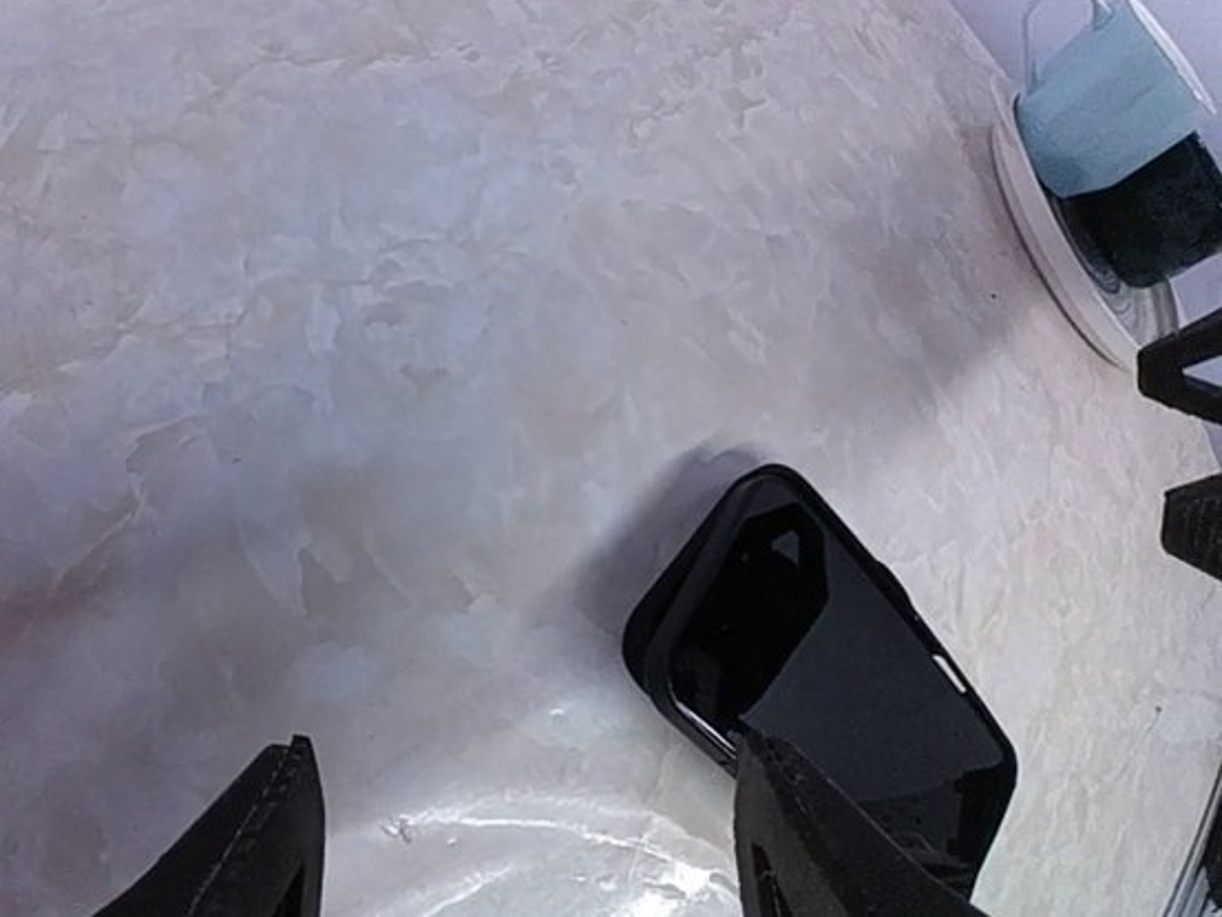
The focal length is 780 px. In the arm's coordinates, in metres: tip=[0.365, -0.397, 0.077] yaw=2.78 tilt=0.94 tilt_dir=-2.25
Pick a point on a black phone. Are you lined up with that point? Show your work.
Black phone: at (772, 630)
Where the gripper would land if it went straight down: (402, 759)
Gap right in the image ≈ 0.094 m
Gap up in the image ≈ 0.027 m
Image right, in the arm's axes = (cos(yaw), sin(yaw)) = (cos(2.78), sin(2.78)) = (-0.935, 0.354)
Image up, in the arm's axes = (-sin(yaw), cos(yaw)) = (-0.354, -0.935)
Move = gap right × image right + gap up × image up = 0.094 × (-0.935, 0.354) + 0.027 × (-0.354, -0.935) = (-0.097, 0.008) m
Goal = tip + move = (0.365, -0.397) + (-0.097, 0.008) = (0.268, -0.389) m
Length of the move = √((-0.097)² + 0.008²) = 0.097 m
Lined up (within 0.02 m)? 0.097 ≥ 0.02, so no
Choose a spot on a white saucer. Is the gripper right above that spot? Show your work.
White saucer: at (1101, 310)
Where the gripper would land if it went straight down: (402, 759)
Gap right in the image ≈ 0.333 m
Gap up in the image ≈ 0.166 m
Image right, in the arm's axes = (cos(yaw), sin(yaw)) = (cos(2.78), sin(2.78)) = (-0.935, 0.354)
Image up, in the arm's axes = (-sin(yaw), cos(yaw)) = (-0.354, -0.935)
Move = gap right × image right + gap up × image up = 0.333 × (-0.935, 0.354) + 0.166 × (-0.354, -0.935) = (-0.370, -0.037) m
Goal = tip + move = (0.365, -0.397) + (-0.370, -0.037) = (-0.005, -0.434) m
Length of the move = √((-0.370)² + (-0.037)²) = 0.372 m
Lined up (within 0.02 m)? 0.372 ≥ 0.02, so no
